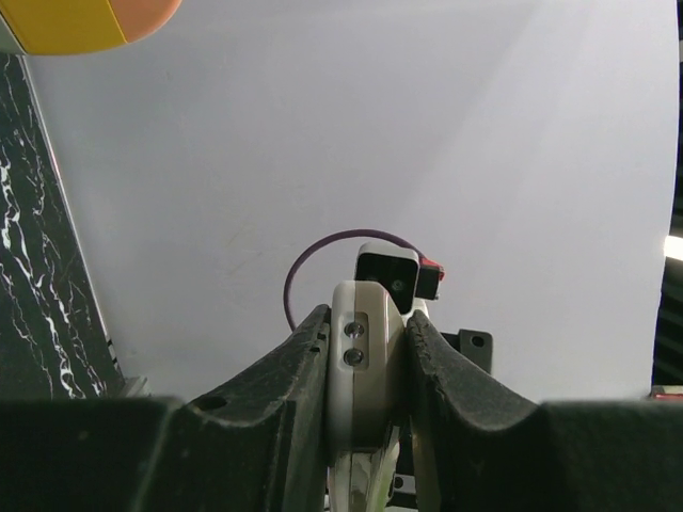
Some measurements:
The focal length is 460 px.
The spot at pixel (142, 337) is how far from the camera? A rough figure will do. The camera is separated from the spot at pixel (142, 337) by 75 cm.
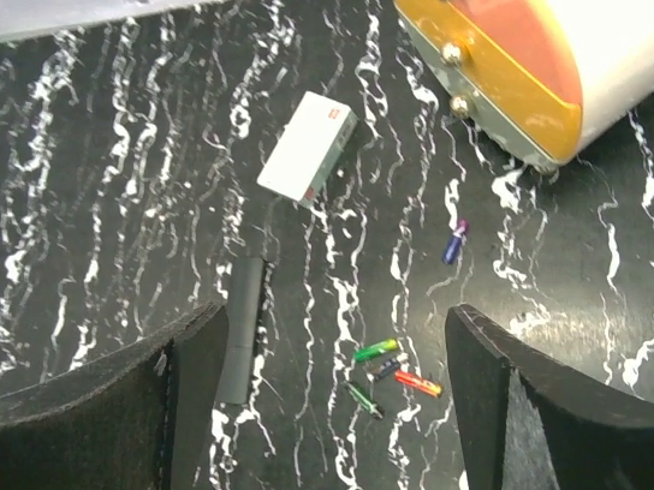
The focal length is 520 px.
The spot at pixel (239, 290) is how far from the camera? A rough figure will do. The camera is separated from the spot at pixel (239, 290) by 55 cm.
